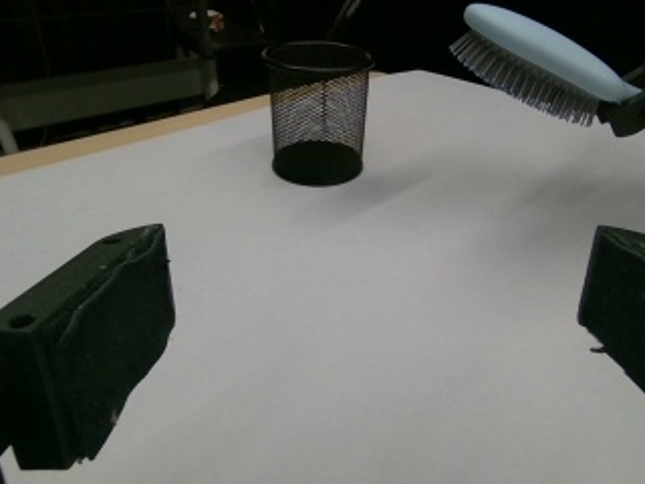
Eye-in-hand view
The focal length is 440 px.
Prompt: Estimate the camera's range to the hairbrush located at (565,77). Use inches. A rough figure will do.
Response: Approximately 11 in.

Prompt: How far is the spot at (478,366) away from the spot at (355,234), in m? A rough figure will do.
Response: Straight line: 0.13 m.

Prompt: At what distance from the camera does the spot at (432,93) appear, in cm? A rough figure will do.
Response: It's roughly 61 cm from the lens.

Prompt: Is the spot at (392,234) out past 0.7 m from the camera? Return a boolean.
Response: false

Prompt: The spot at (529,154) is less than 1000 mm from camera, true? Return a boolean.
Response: true

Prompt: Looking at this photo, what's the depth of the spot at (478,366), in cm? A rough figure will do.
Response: Roughly 22 cm from the viewpoint.

